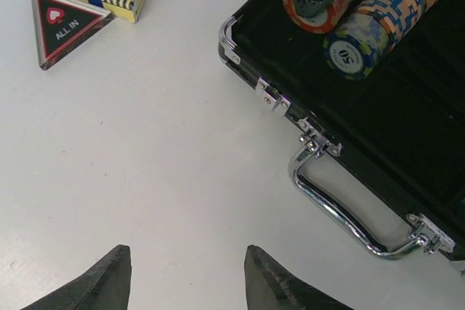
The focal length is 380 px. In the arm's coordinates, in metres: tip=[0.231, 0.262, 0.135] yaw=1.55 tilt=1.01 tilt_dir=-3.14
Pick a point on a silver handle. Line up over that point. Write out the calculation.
Silver handle: pixel (427, 239)
Spot straight below the gripper: (195, 253)
Offset right in the image ≈ 0.151 m
Offset up in the image ≈ 0.009 m
Image right, in the arm's axes = (cos(yaw), sin(yaw)) = (cos(1.55), sin(1.55)) = (0.021, 1.000)
Image up, in the arm's axes = (-sin(yaw), cos(yaw)) = (-1.000, 0.021)
Move = offset right × image right + offset up × image up = 0.151 × (0.021, 1.000) + 0.009 × (-1.000, 0.021) = (-0.006, 0.151) m
Target = tip + move = (0.231, 0.262) + (-0.006, 0.151) = (0.225, 0.413) m
Distance to move = √((-0.006)² + 0.151²) = 0.151 m
Lined up before moving (within 0.02 m)? 0.151 ≥ 0.02, so no
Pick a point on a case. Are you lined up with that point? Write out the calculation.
Case: pixel (416, 125)
Spot straight below the gripper: (195, 253)
Offset right in the image ≈ 0.163 m
Offset up in the image ≈ 0.094 m
Image right, in the arm's axes = (cos(yaw), sin(yaw)) = (cos(1.55), sin(1.55)) = (0.021, 1.000)
Image up, in the arm's axes = (-sin(yaw), cos(yaw)) = (-1.000, 0.021)
Move = offset right × image right + offset up × image up = 0.163 × (0.021, 1.000) + 0.094 × (-1.000, 0.021) = (-0.091, 0.165) m
Target = tip + move = (0.231, 0.262) + (-0.091, 0.165) = (0.140, 0.427) m
Distance to move = √((-0.091)² + 0.165²) = 0.188 m
Lined up (within 0.02 m)? 0.188 ≥ 0.02, so no
